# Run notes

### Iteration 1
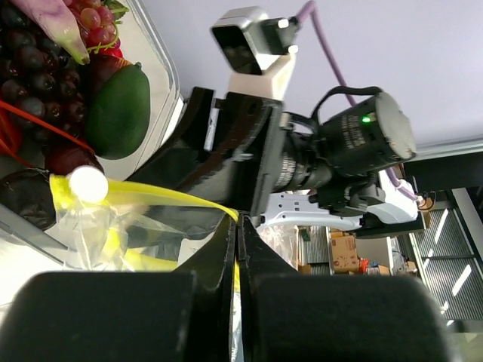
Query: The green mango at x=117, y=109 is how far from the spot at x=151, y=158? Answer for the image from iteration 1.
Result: Around 3.4 in, point to point.
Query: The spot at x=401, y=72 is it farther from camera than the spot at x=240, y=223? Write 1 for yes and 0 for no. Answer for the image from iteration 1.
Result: 1

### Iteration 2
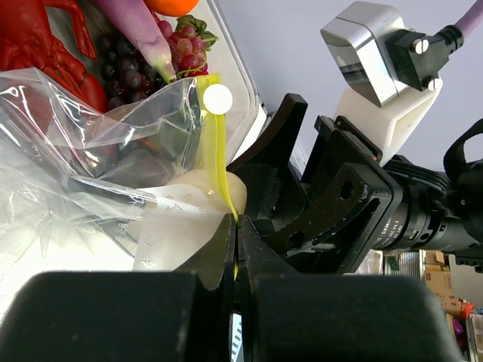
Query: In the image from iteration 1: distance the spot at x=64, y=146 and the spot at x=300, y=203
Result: approx 13.6 in
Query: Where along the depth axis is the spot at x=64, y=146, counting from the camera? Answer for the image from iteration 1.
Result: Maybe 10.4 in.
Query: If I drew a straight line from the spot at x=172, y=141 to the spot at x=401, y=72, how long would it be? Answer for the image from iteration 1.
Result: About 20.1 in.
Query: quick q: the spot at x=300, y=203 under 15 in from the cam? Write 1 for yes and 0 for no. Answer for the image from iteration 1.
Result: 0
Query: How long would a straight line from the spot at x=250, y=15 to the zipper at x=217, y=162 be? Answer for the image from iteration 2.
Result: Best guess: 20.3 in.
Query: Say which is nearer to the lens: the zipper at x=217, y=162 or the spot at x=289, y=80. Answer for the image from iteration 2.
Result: The zipper at x=217, y=162 is closest.
